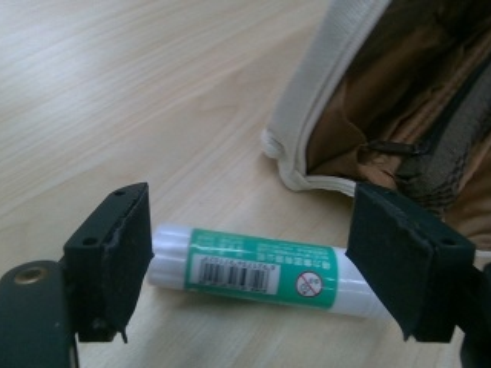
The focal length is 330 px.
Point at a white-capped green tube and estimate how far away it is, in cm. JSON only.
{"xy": [232, 264], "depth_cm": 13.0}
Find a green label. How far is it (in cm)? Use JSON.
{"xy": [278, 272], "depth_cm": 13.0}
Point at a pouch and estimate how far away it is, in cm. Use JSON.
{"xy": [408, 112], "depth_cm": 16.4}
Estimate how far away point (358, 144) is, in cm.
13.3
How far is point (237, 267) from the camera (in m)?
0.13
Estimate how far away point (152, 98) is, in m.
0.21
